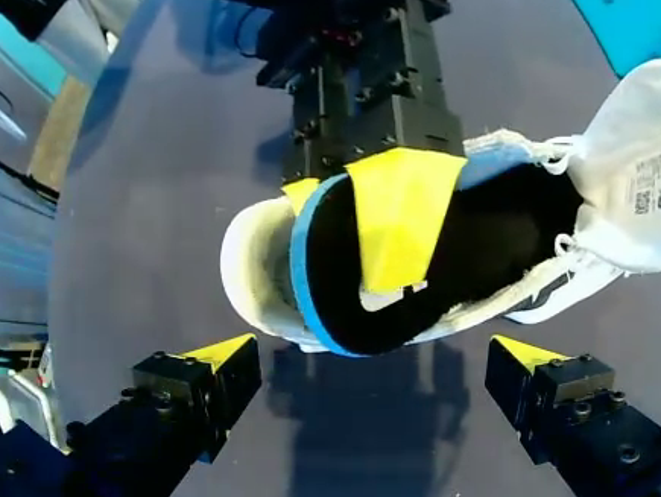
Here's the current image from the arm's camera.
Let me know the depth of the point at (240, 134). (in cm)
24.4 cm
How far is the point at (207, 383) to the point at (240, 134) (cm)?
21.5 cm
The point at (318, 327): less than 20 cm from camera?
Yes
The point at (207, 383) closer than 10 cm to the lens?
Yes
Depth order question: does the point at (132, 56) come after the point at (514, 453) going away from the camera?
Yes
